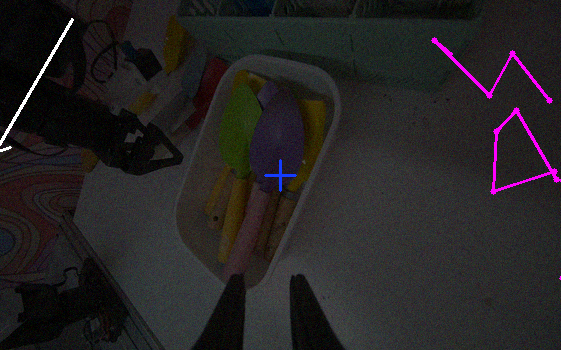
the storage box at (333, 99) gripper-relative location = right: 6.0 cm, up: 6.3 cm, forward: 14.2 cm
